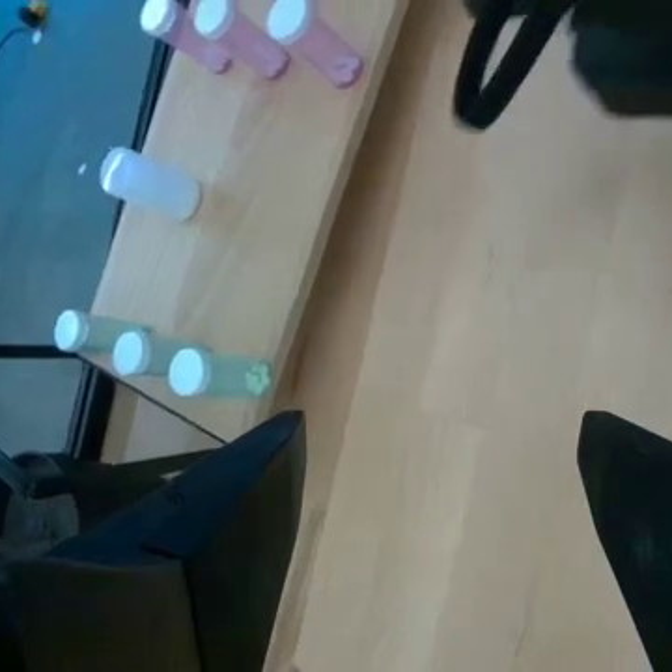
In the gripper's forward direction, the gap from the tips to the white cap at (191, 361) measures 213 mm.
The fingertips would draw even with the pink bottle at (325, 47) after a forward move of 292 mm.
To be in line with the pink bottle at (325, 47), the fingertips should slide 47 mm left.
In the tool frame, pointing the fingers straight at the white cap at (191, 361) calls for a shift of 119 mm left and 69 mm down.
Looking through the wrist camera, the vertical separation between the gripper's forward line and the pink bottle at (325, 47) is 97 mm up.
